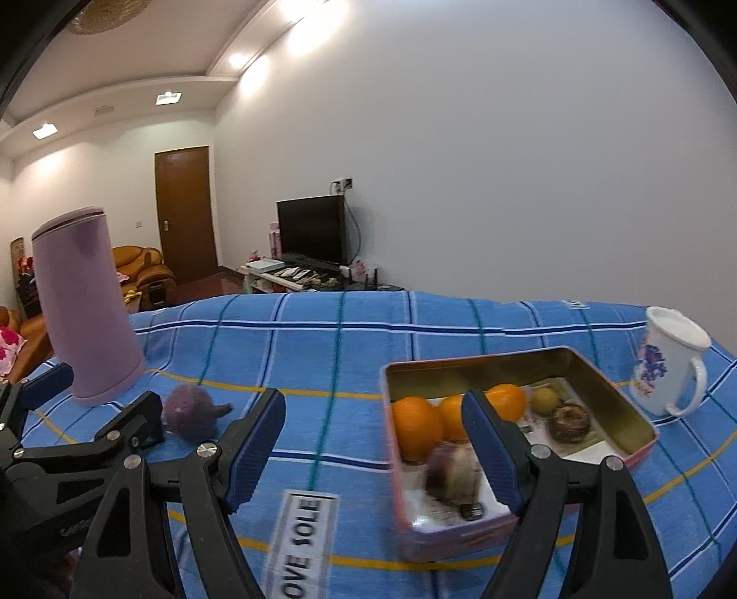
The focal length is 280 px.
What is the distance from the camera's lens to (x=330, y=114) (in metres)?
1.593

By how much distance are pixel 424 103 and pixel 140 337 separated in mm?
1535

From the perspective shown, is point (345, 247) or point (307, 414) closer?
point (307, 414)

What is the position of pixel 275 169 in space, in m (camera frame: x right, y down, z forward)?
(-0.880, -1.351, 2.228)

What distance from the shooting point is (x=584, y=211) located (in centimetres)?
83.5

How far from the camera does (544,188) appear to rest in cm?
92.7

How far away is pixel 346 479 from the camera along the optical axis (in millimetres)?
174

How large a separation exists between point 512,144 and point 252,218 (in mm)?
2688

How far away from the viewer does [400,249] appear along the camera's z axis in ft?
5.155

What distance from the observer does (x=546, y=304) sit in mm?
312

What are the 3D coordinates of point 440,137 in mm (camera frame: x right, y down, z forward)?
(340, -893, 1166)

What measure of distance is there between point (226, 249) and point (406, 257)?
319.2cm

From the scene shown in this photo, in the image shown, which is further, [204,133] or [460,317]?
[204,133]

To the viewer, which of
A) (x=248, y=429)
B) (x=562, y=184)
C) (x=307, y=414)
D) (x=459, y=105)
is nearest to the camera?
(x=248, y=429)

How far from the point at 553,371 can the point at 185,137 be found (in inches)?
192.49

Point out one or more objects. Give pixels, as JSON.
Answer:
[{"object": "pink rectangular tin", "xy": [613, 396]}]

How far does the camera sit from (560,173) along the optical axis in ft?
2.796

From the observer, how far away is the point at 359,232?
175.2cm
